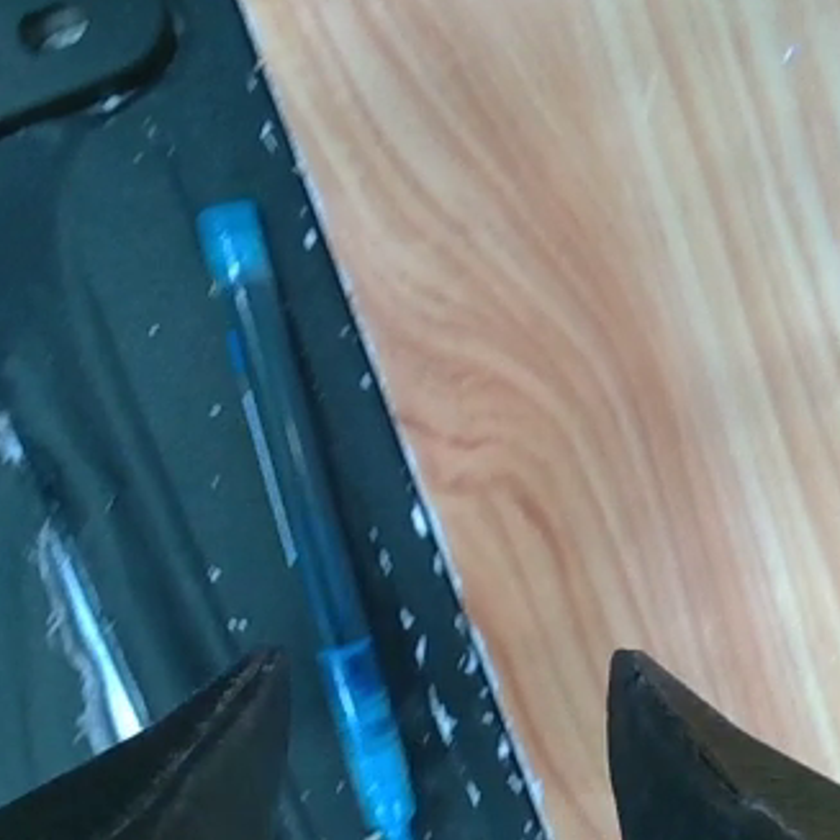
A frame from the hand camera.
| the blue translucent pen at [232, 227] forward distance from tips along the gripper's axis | 6.5 centimetres |
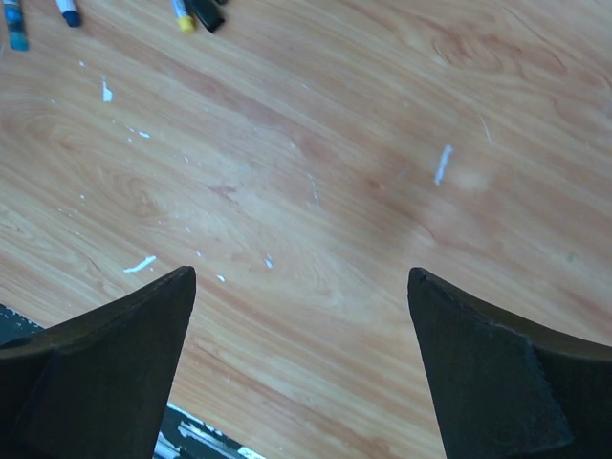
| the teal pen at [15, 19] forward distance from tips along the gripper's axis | 21.1 centimetres |
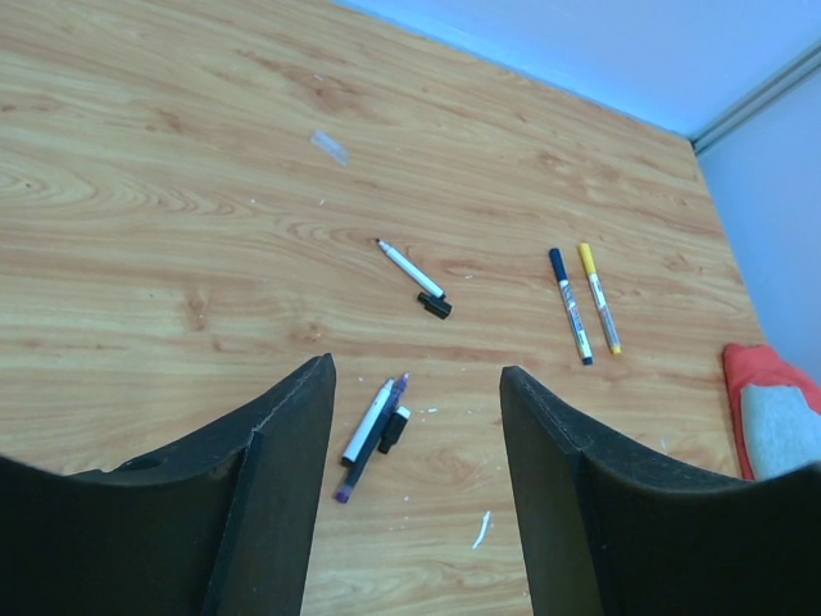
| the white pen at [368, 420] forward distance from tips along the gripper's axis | 11.0 centimetres |
